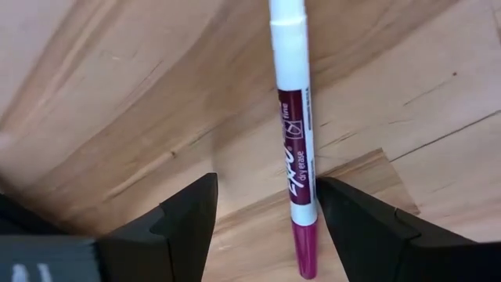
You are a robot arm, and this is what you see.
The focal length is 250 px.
The image puts the magenta marker near (301, 141) at a depth of 79 mm.
The gripper is lined up with the magenta marker near (301, 141) once it moves 5 mm to the right and 29 mm up.
